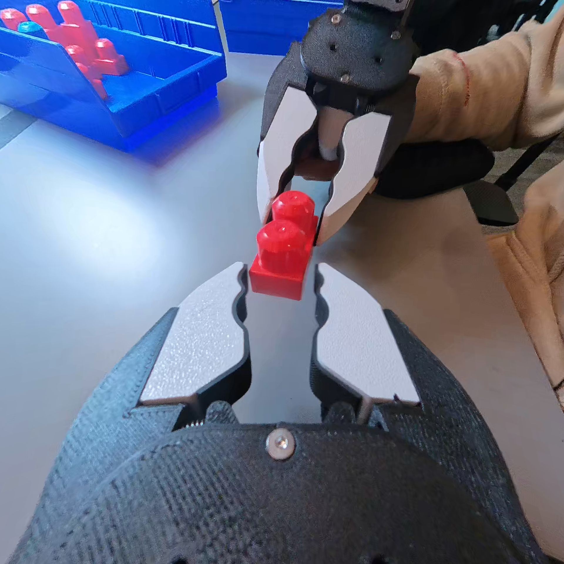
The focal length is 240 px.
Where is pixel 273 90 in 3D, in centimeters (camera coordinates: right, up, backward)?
(-0.6, 13.0, -16.0)

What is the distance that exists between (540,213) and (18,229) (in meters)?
0.509

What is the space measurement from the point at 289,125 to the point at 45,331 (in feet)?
0.760

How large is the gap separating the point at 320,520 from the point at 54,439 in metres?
0.185

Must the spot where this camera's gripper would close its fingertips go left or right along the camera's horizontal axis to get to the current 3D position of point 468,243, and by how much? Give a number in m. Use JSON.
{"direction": "right", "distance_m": 0.187}

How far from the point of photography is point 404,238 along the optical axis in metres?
0.238

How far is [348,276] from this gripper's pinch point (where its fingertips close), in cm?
9.1

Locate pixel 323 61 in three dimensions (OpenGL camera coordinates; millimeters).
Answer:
(27, 143, -154)

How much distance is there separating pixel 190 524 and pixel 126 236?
0.245m

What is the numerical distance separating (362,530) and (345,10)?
25.0 centimetres

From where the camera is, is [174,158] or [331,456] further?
[174,158]

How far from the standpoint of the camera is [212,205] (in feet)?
0.831

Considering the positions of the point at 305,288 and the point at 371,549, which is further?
the point at 305,288

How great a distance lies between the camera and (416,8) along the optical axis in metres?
0.675

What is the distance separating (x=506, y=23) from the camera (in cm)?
69.8

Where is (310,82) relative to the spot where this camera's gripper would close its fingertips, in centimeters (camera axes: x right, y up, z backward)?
(2.0, 12.9, -1.9)

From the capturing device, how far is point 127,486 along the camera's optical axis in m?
0.044

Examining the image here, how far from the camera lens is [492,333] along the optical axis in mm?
188

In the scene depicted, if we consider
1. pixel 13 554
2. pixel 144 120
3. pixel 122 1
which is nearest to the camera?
pixel 13 554

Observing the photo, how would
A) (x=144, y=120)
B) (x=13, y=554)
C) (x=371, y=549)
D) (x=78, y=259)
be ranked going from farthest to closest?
(x=144, y=120), (x=78, y=259), (x=13, y=554), (x=371, y=549)

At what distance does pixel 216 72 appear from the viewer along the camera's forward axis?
342 millimetres

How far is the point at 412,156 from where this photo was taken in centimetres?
27.8

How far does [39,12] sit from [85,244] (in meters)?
0.398

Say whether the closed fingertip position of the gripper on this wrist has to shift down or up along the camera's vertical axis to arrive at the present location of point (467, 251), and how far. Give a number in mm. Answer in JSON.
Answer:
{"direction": "up", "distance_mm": 21}

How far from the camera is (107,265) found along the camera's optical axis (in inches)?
8.25

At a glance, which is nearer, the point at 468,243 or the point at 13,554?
the point at 13,554

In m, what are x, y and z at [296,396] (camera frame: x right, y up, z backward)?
(0.010, -0.078, -0.161)
